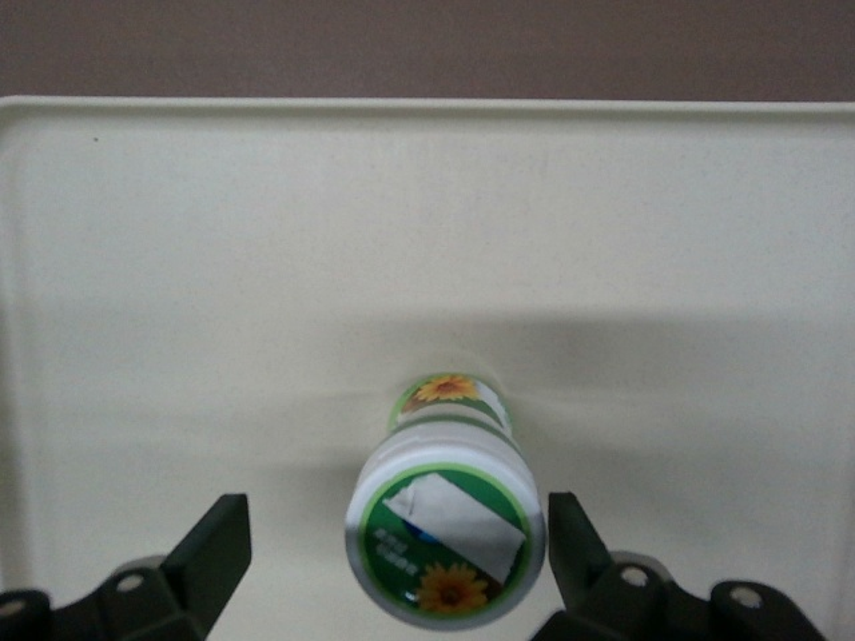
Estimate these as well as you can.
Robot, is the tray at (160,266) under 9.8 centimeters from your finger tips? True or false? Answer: False.
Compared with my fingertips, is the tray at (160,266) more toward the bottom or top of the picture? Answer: The tray at (160,266) is closer to the top edge than the fingertips.
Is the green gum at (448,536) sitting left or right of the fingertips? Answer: Going by the photo, right.
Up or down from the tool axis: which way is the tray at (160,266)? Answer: Move up.
